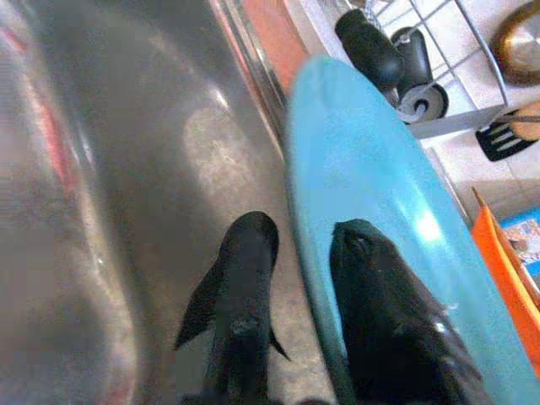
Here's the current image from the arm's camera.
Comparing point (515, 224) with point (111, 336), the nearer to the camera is point (111, 336).
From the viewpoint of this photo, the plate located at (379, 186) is 20.3 cm away.
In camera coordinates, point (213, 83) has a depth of 18.4 cm.
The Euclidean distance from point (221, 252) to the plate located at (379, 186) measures 14.5 cm.
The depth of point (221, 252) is 8.2 cm.
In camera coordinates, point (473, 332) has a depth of 20.2 cm.
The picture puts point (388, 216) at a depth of 20.3 cm.
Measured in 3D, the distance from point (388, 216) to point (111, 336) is 18.1 cm.
